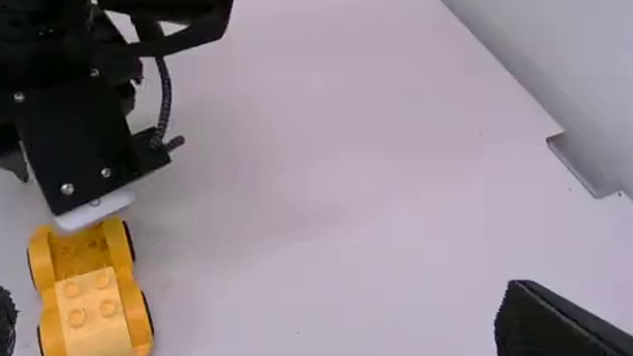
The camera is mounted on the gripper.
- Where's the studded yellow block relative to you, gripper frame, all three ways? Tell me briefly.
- 8.6 centimetres left, 13.6 centimetres down and 12.2 centimetres forward to reach the studded yellow block.
